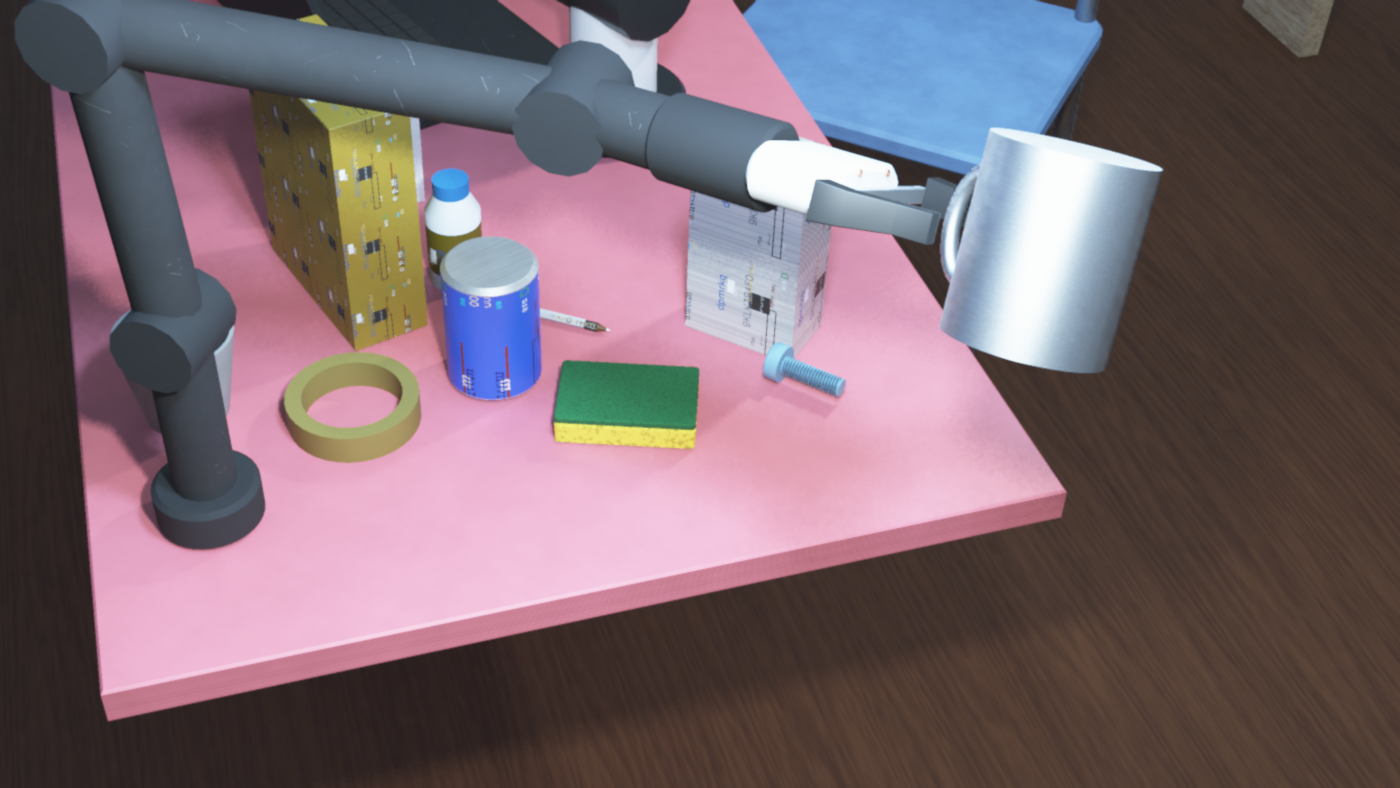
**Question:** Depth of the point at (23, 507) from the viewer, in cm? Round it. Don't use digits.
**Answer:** two hundred twenty-four centimetres

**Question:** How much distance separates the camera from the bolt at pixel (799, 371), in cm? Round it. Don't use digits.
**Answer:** one hundred thirty-nine centimetres

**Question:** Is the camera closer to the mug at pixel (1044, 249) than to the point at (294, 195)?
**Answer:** yes

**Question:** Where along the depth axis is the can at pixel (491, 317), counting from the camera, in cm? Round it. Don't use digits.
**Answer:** one hundred thirty-two centimetres

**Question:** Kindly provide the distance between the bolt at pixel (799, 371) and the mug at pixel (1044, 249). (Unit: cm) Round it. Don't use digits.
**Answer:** fifty-two centimetres

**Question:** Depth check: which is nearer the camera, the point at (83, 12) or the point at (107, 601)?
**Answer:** the point at (83, 12)

